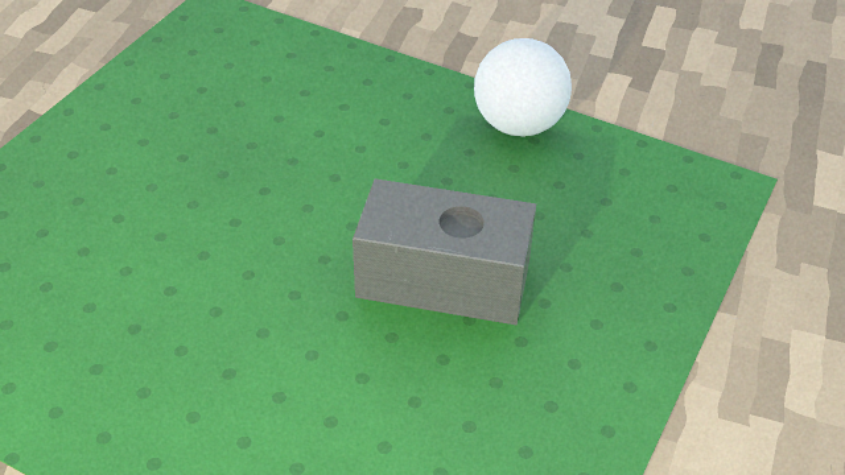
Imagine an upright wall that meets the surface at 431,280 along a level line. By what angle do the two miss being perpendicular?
90 deg.
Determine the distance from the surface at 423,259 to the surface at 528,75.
10.7 cm.
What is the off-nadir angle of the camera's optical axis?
44 deg.
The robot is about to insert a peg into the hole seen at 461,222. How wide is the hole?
1.7 cm.
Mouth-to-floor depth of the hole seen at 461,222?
0.4 cm.
